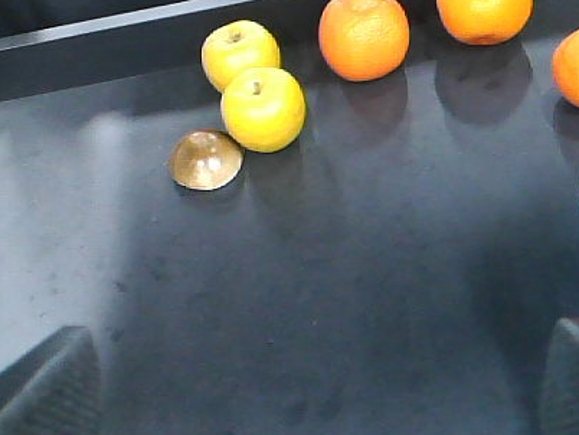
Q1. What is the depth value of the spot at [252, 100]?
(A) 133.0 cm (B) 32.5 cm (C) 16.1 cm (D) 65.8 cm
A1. D

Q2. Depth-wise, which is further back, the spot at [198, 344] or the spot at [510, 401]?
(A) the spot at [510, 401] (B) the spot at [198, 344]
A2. B

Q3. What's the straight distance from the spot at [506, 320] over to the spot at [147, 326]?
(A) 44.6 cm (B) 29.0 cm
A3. B

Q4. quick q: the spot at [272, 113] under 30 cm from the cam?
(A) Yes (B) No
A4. B

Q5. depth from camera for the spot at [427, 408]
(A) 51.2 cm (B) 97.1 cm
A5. A

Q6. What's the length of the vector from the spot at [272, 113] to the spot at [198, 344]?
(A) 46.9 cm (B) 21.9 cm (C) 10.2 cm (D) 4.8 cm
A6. B

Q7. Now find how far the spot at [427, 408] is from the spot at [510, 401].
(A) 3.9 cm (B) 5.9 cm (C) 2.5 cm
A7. B

